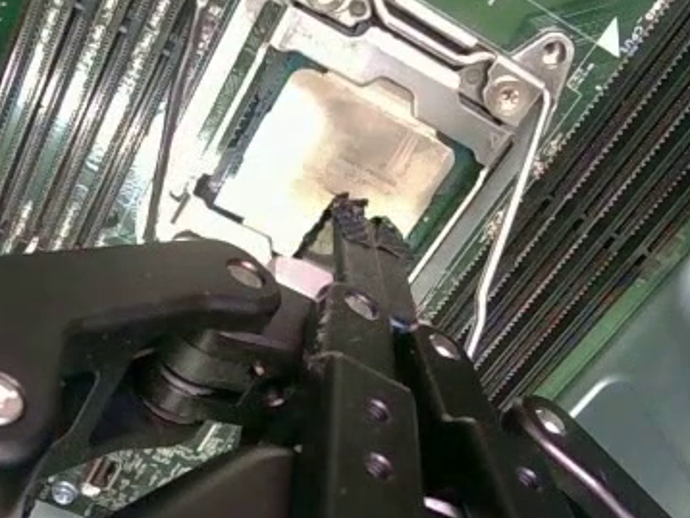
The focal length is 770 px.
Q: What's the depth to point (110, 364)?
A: 3.6 in.
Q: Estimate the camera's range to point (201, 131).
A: 7.0 in.
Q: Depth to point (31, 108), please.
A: 6.8 in.
